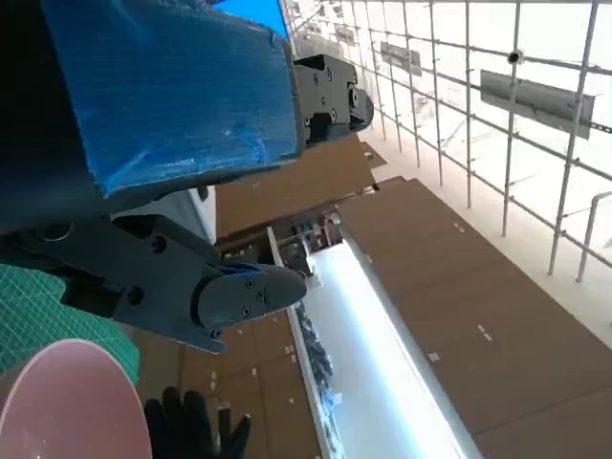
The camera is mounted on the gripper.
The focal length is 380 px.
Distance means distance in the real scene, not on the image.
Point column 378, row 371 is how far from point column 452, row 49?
roughly 2.96 m
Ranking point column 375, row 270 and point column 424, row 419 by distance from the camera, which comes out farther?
point column 375, row 270
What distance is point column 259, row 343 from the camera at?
roughly 2.63 m
